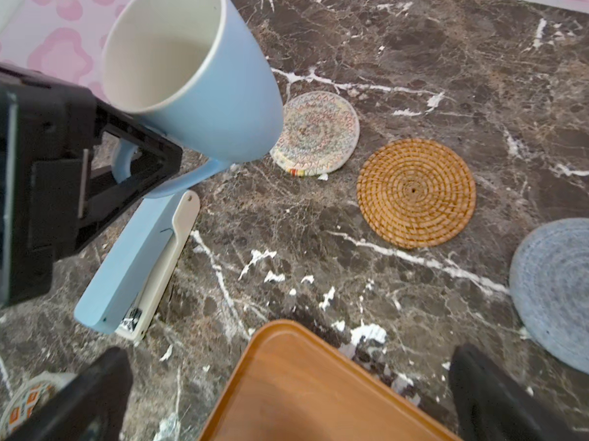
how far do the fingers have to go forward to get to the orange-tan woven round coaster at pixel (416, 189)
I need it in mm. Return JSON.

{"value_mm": 214}

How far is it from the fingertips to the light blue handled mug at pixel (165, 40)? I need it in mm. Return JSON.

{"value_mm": 192}

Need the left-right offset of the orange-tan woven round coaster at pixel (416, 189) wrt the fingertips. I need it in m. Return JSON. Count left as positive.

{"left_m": -0.126}

